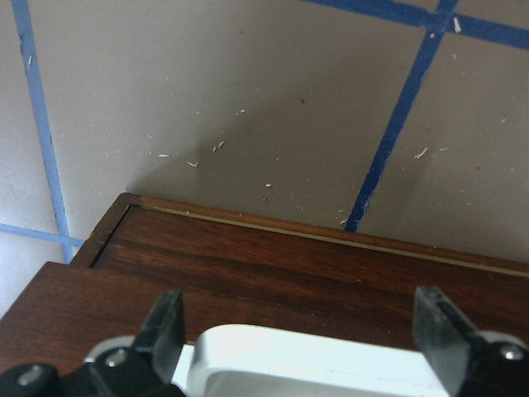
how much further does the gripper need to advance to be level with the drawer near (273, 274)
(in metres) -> 0.10 metres
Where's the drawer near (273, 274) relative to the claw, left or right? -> Left
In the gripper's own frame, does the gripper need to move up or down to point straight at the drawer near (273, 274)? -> Down
